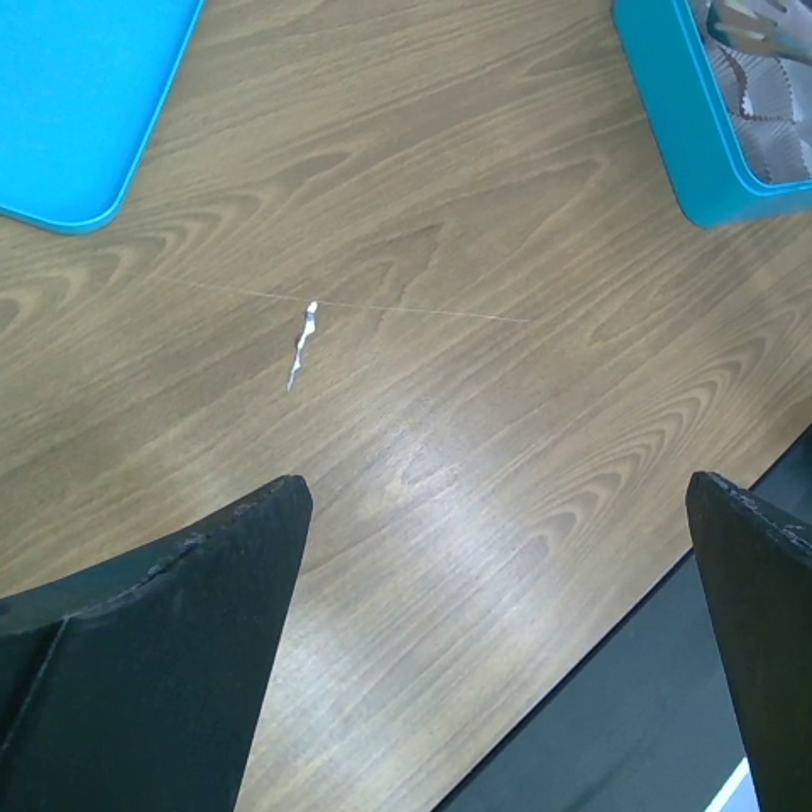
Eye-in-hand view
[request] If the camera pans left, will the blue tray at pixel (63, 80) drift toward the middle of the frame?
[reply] yes
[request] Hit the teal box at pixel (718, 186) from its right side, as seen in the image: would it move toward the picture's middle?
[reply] yes
